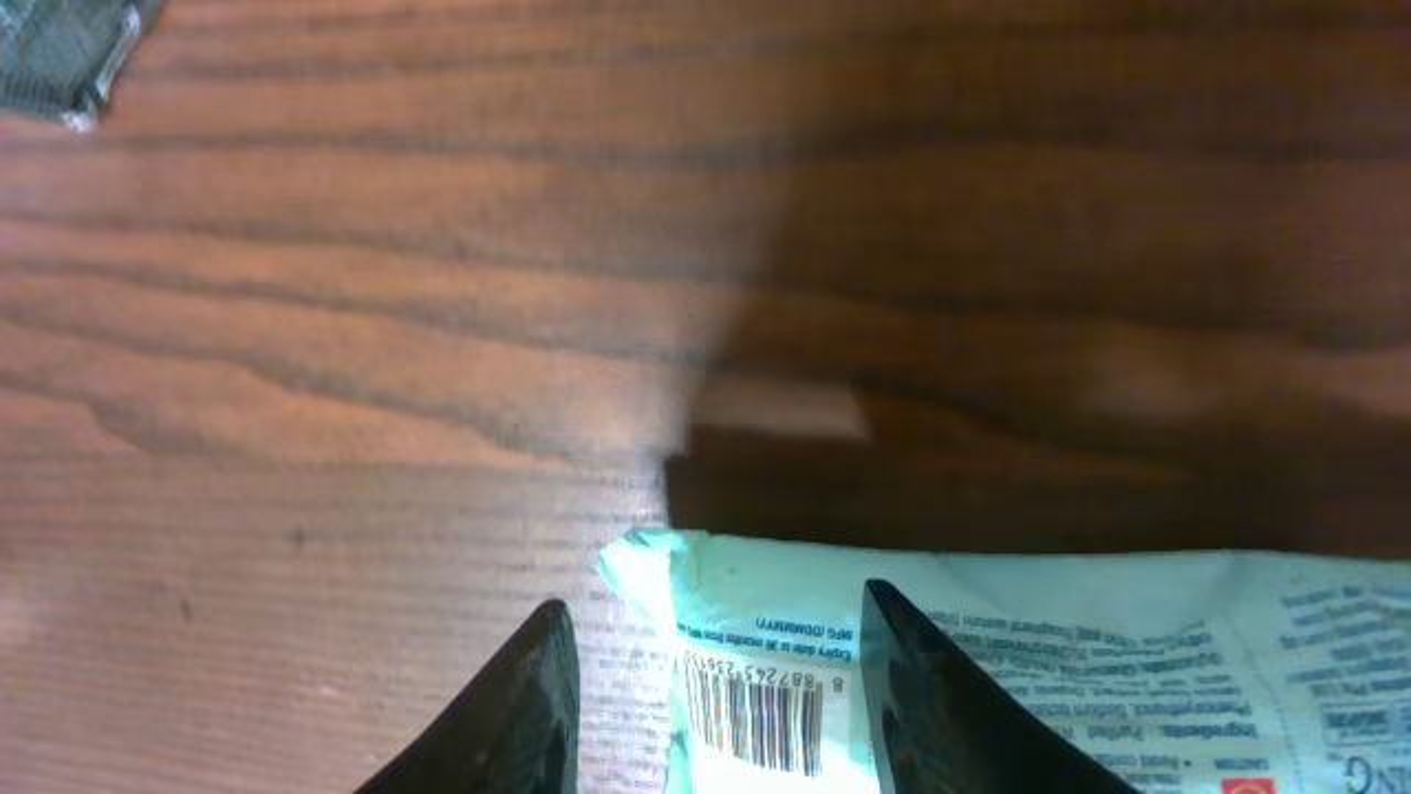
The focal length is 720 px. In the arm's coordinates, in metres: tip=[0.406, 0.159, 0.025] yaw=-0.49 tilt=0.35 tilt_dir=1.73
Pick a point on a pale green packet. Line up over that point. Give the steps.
Pale green packet: pixel (1213, 662)
Where the gripper would land: (740, 562)
Offset right in the image ≈ 0.069 m
Offset up in the image ≈ -0.003 m
Image right, in the arm's axes = (cos(yaw), sin(yaw)) = (cos(-0.49), sin(-0.49)) = (0.882, -0.471)
Image up, in the arm's axes = (-sin(yaw), cos(yaw)) = (0.471, 0.882)
Move = offset right · image right + offset up · image up = 0.069 · (0.882, -0.471) + (-0.003) · (0.471, 0.882) = (0.059, -0.035) m
New position = tip + move = (0.406, 0.159) + (0.059, -0.035) = (0.465, 0.124) m
Length of the move = √(0.059² + (-0.035)²) = 0.069 m
Lined up to begin with (within 0.02 m)? 0.069 ≥ 0.02, so no
